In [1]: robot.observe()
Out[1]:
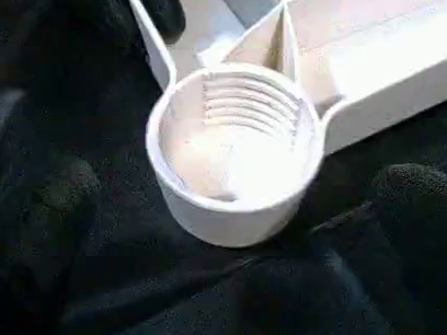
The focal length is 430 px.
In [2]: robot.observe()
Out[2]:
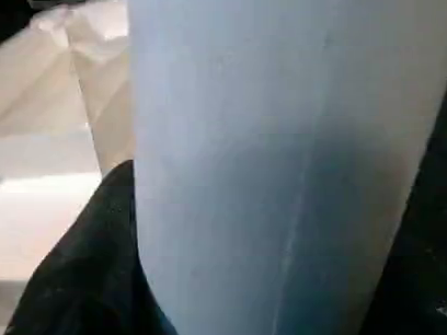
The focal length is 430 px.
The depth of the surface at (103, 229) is three inches.
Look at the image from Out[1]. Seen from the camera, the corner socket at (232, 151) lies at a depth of six inches.
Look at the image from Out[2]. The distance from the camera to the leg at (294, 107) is two inches.
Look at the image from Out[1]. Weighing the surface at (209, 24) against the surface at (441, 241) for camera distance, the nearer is the surface at (441, 241).
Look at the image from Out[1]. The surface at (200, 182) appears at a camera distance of six inches.
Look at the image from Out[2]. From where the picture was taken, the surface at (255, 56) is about two inches away.
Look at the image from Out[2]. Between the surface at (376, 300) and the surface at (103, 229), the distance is two inches.
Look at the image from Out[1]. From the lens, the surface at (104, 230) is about six inches away.
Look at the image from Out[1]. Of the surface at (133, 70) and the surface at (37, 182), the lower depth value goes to the surface at (37, 182).
